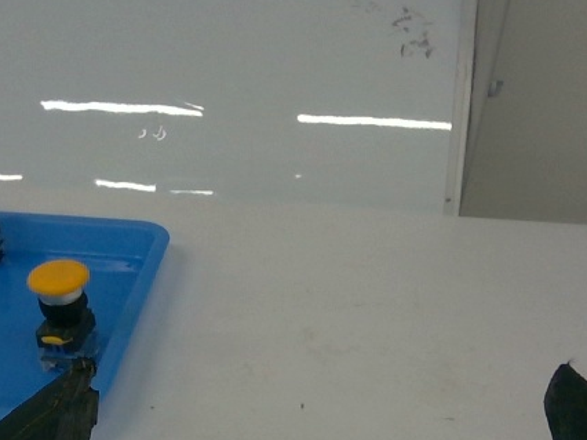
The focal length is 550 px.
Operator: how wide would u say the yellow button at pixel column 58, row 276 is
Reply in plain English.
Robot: For the yellow button at pixel column 58, row 276, the width is 0.04 meters.
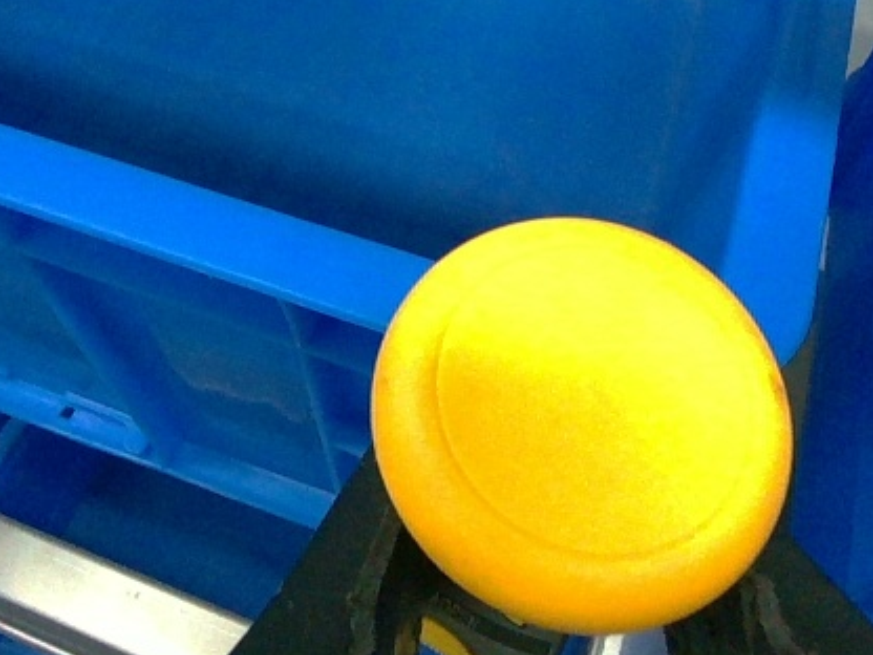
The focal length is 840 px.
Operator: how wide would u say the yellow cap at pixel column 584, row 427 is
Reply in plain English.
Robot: For the yellow cap at pixel column 584, row 427, the width is 0.04 meters.
